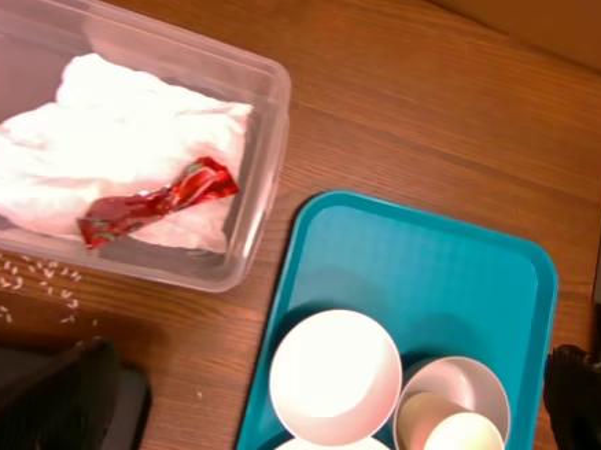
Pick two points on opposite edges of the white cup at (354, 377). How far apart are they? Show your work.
Actual span ~ 11.9 cm
Opposite edges: (270, 377), (401, 377)
Apparent span = 401 - 270 = 131 px
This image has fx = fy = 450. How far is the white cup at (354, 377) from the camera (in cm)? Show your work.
Depth = focal length * actual span / apparent span = 450 * 11.9 / 131 = 40.9 cm
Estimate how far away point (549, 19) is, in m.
0.474
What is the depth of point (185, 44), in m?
0.347
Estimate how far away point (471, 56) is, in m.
0.510
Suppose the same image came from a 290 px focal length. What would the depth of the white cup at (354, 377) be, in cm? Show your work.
Depth = focal length * actual span / apparent span = 290 * 11.9 / 131 = 26.3 cm
